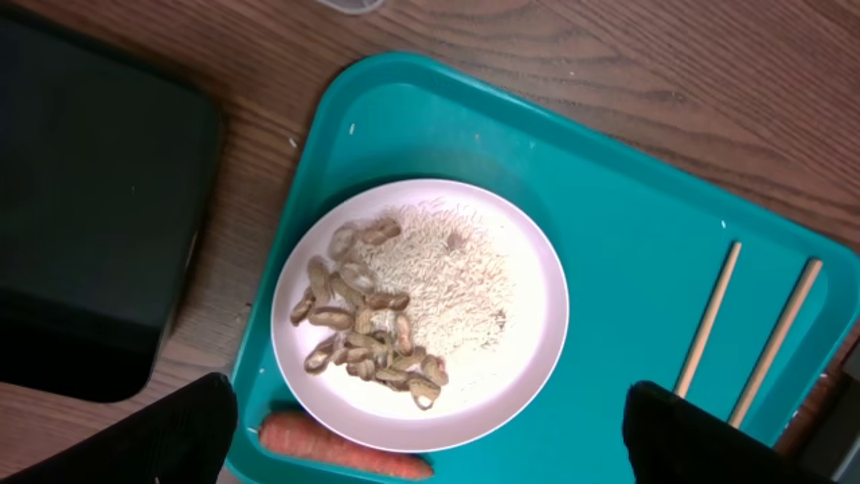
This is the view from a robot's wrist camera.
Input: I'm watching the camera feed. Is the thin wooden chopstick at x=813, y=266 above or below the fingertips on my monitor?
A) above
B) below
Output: A
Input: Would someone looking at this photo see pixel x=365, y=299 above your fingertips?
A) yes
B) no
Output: A
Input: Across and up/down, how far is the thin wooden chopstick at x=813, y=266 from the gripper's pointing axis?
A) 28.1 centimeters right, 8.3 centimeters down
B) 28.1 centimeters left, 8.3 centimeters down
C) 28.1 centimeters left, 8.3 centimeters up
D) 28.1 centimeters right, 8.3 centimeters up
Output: A
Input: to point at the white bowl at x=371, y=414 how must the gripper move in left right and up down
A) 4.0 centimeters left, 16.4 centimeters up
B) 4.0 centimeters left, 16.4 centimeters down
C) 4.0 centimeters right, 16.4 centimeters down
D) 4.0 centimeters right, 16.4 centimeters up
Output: B
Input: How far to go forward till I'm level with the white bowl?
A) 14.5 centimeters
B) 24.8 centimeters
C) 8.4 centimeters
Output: A
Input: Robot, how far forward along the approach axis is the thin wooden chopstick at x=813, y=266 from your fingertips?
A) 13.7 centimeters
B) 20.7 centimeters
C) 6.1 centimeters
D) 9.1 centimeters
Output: B
